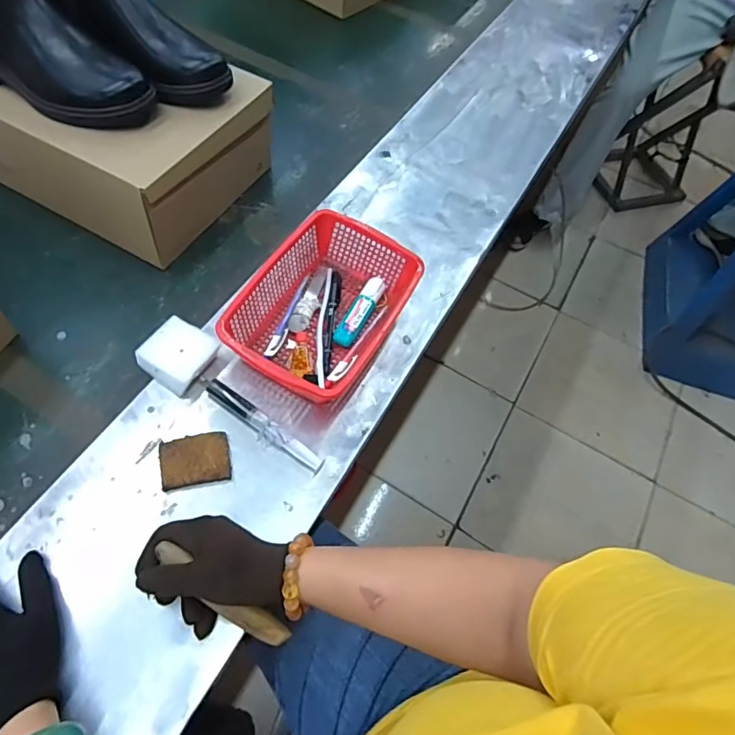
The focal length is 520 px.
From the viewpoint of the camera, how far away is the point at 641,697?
20.5 cm

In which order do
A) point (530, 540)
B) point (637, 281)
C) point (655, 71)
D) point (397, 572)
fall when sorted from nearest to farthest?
point (397, 572), point (530, 540), point (655, 71), point (637, 281)

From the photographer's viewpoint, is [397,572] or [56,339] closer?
[397,572]

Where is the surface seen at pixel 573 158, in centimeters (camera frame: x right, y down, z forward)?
(62.4, -64.3, 161.6)

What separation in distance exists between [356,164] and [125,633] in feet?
2.16

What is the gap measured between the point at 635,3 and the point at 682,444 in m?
1.10

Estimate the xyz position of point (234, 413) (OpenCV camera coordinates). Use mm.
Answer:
(-142, 48, 534)

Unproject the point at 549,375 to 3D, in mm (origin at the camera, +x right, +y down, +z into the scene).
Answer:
(526, 20, 1564)

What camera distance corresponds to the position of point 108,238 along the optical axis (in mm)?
642

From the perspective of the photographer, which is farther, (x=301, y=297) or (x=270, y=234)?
(x=270, y=234)

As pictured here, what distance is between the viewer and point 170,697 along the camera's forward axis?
0.41 m

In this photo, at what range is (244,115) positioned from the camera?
0.63 metres

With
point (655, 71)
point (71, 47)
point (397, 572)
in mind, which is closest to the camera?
point (397, 572)

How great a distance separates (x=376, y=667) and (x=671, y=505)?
48.21 inches

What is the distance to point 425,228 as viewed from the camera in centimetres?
72.3

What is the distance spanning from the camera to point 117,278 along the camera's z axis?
621 millimetres

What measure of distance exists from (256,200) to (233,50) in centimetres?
40.3

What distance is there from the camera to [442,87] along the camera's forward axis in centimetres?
89.2

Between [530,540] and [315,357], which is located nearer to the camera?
[315,357]

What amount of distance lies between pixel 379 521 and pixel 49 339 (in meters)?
0.91

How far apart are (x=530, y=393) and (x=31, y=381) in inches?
50.72

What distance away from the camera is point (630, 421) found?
152.8 centimetres

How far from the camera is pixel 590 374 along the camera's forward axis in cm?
158.5
